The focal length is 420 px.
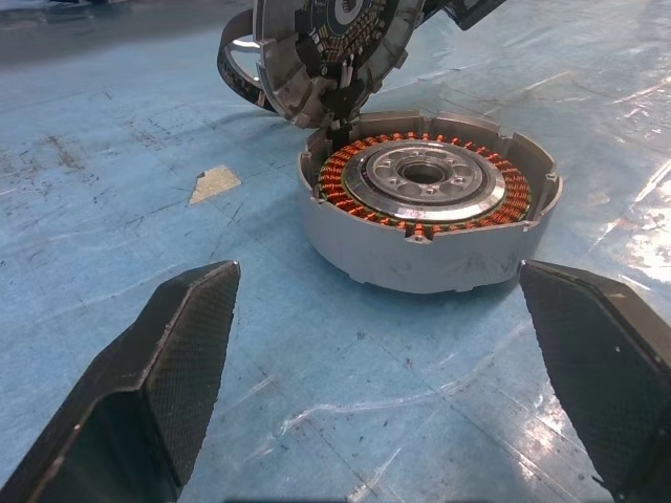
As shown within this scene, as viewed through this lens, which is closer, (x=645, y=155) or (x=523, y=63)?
(x=645, y=155)

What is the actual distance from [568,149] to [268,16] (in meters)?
0.183

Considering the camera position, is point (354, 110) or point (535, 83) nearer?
point (354, 110)

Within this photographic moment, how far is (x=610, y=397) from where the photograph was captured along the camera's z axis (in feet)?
0.231

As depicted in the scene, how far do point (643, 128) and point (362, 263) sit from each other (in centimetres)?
22.4

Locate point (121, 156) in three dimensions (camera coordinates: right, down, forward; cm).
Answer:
(-12.0, -5.3, 22.8)

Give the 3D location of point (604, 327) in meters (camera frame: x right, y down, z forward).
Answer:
(0.047, 0.013, 0.071)

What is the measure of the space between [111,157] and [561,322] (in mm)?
233

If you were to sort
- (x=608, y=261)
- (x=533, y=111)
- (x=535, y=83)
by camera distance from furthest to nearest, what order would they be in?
1. (x=535, y=83)
2. (x=533, y=111)
3. (x=608, y=261)

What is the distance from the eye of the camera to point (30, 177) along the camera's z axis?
214mm

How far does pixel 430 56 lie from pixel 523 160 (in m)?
0.236

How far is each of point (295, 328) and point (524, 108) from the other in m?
0.227

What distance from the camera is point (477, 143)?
178 mm

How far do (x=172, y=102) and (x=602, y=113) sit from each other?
0.287 meters

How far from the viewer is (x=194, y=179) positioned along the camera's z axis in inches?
8.15

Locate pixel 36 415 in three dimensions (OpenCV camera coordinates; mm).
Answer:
(-83, 45, 113)

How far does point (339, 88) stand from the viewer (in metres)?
0.164

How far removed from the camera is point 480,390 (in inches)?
4.70

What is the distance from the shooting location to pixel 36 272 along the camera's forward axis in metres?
0.158

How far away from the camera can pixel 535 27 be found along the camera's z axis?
0.430 meters

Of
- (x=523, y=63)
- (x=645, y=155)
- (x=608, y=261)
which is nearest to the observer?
(x=608, y=261)

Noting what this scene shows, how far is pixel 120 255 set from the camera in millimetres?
165

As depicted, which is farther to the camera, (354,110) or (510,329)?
(354,110)
